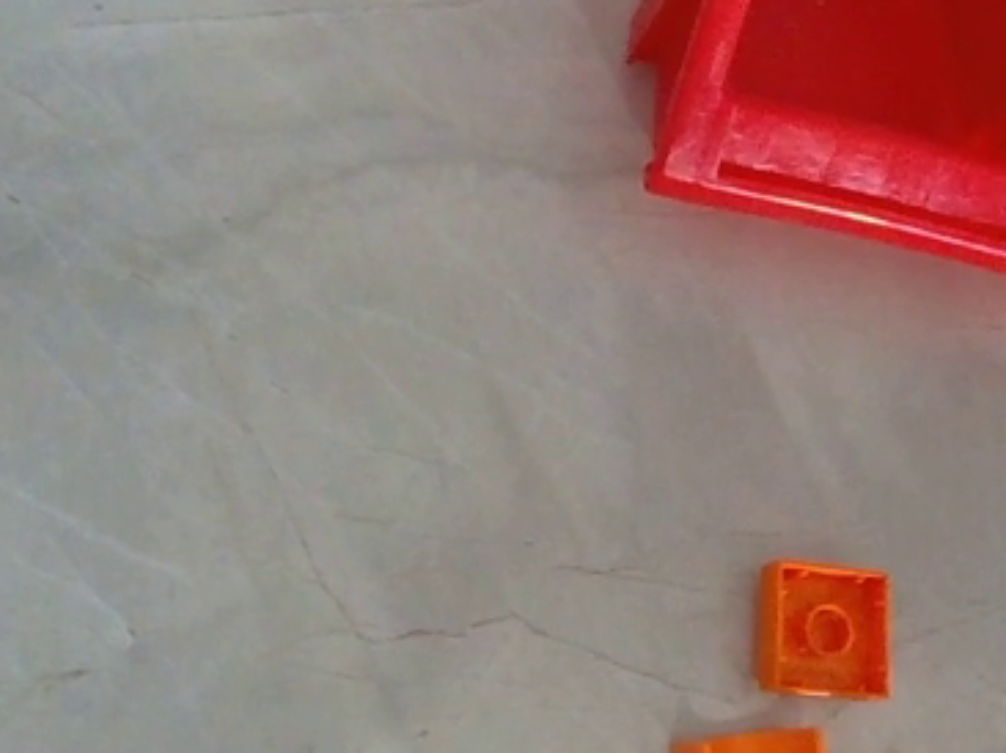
Which half of the photo could you skip when looking for the orange square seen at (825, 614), right or left? Left
Suppose someone pokes the orange square so it slides right in the picture; does it go away from the centre or toward the centre of the frame? Away from the centre
